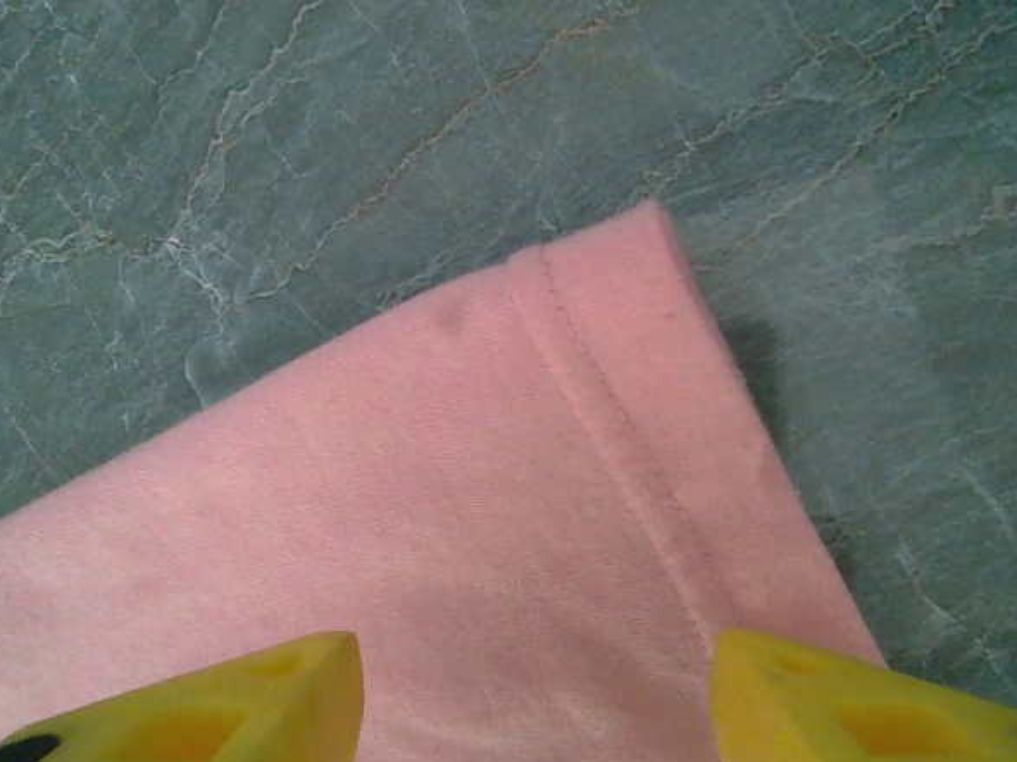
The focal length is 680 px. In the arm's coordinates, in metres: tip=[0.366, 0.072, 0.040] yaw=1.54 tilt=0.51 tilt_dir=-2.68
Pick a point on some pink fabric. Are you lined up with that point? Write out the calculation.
Pink fabric: at (519, 481)
Spot straight below the gripper: (556, 630)
Error right in the picture ≈ -0.006 m
Error up in the picture ≈ 0.024 m
Picture right, in the arm's axes = (cos(yaw), sin(yaw)) = (cos(1.54), sin(1.54)) = (0.031, 1.000)
Picture up, in the arm's axes = (-sin(yaw), cos(yaw)) = (-1.000, 0.031)
Move = error right · picture right + error up · picture up = -0.006 · (0.031, 1.000) + 0.024 · (-1.000, 0.031) = (-0.024, -0.005) m
Goal = tip + move = (0.366, 0.072) + (-0.024, -0.005) = (0.342, 0.067) m
Distance to move = √((-0.024)² + (-0.005)²) = 0.025 m
Lined up (within 0.02 m)? 0.025 ≥ 0.02, so no
